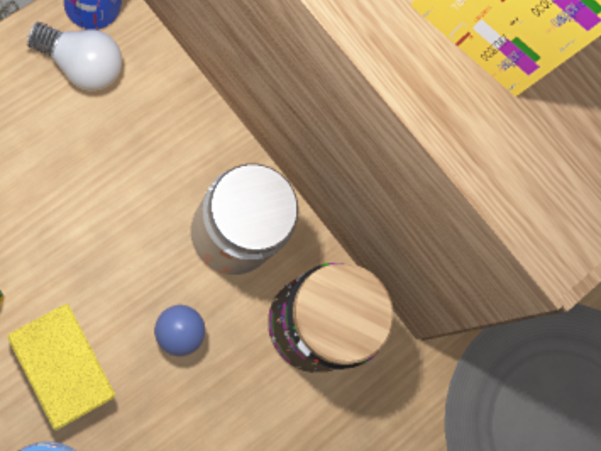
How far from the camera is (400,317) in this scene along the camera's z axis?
0.863m

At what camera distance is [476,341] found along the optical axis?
33.91 inches

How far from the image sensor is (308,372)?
83.2 cm

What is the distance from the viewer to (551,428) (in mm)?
873
